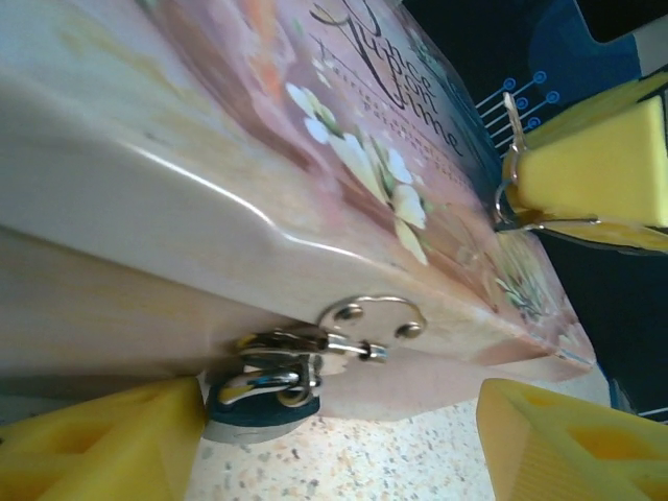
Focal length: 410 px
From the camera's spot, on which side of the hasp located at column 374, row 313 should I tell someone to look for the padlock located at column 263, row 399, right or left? left
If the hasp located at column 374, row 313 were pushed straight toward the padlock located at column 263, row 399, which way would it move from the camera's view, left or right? left
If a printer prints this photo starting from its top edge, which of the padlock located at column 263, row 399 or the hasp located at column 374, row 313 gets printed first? the hasp
